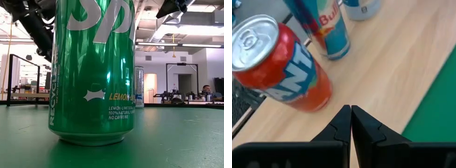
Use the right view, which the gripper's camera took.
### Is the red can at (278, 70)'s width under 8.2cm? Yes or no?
yes

